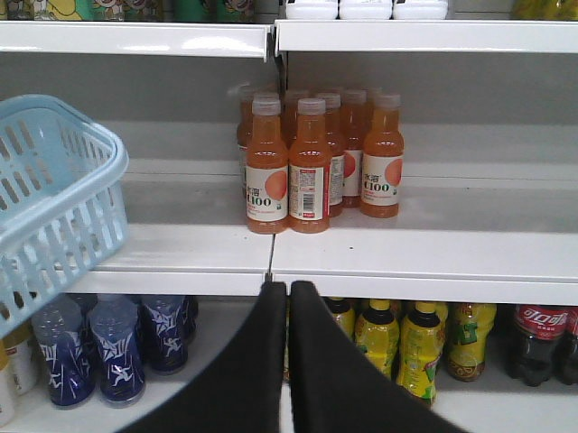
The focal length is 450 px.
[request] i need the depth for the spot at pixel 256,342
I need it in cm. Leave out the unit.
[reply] 8
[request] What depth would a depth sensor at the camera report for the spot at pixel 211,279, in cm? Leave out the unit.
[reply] 57
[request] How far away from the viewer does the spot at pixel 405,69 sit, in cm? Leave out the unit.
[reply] 81
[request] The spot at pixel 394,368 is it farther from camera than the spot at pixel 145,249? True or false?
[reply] True.
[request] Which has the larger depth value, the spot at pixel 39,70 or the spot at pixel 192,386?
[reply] spot at pixel 39,70
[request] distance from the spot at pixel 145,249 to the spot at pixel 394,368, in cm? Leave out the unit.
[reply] 43
